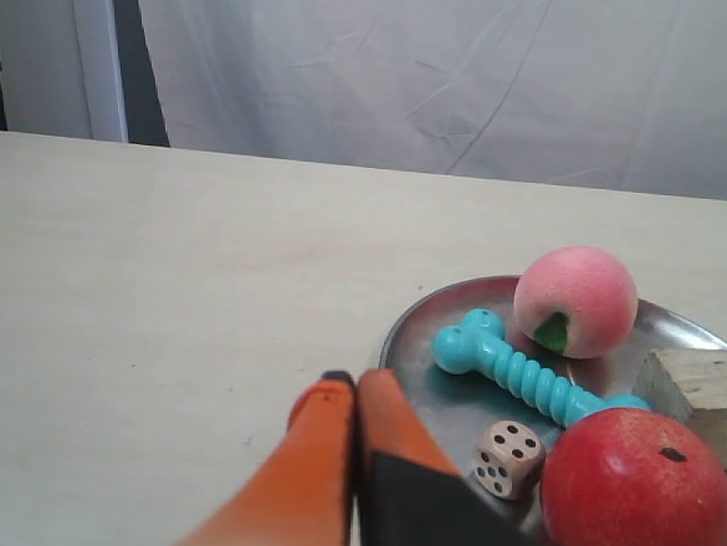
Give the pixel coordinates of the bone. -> (516, 372)
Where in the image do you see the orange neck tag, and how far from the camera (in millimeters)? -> not in this picture
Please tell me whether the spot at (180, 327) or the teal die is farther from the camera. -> not found
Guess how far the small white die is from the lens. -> 317 mm
